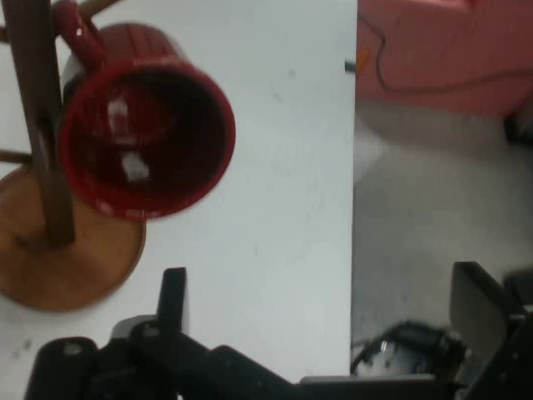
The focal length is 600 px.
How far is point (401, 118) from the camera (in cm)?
145.4
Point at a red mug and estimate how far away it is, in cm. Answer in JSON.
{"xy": [147, 133], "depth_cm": 42.3}
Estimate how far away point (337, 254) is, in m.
0.588
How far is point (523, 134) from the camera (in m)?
1.439
